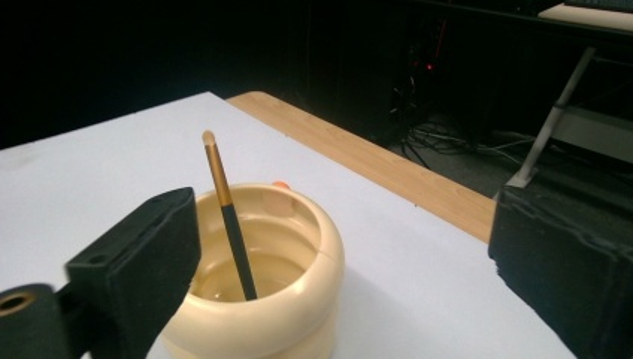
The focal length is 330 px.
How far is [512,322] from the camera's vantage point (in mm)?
240

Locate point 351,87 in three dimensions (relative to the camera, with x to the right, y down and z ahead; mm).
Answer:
(182, -466, 1650)

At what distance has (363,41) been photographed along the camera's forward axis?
59.10 inches

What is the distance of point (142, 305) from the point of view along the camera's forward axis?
0.209 ft

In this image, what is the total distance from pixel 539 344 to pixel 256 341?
210 millimetres

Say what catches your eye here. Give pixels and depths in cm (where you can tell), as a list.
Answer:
- thin stick (227, 217)
- cream ribbed cup (262, 247): 23.0 cm

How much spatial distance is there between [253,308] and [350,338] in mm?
117

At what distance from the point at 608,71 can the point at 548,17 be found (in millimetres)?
617

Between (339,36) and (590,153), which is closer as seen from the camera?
(339,36)

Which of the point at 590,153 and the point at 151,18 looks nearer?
the point at 151,18

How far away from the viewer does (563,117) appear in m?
1.357

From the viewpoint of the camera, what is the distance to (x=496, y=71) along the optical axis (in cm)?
148.8

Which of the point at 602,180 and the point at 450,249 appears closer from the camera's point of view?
the point at 450,249

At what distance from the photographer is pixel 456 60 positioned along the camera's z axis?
1.836 metres

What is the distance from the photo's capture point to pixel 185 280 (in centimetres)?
8.2

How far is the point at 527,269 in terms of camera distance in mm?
77

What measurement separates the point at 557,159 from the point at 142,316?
2.174m

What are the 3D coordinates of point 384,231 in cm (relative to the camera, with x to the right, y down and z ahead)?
(6.5, 4.9, 31.0)
